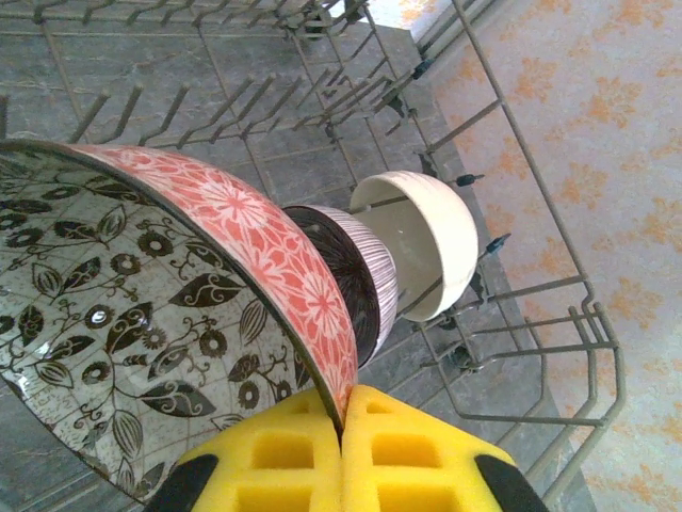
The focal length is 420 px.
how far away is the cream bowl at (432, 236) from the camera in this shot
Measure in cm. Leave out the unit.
27.8

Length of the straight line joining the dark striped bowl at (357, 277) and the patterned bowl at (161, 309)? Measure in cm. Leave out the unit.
11.2

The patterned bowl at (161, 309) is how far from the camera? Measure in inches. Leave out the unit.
5.8

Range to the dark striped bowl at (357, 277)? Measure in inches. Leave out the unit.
9.2

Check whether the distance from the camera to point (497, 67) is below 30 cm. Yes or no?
no

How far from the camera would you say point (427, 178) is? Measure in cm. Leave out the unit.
30.1

